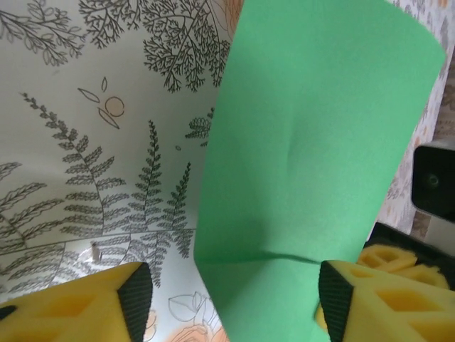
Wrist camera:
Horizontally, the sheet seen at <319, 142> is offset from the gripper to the right.
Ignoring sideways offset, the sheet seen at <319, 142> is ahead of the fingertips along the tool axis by 2.9 centimetres.
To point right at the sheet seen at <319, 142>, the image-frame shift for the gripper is up.
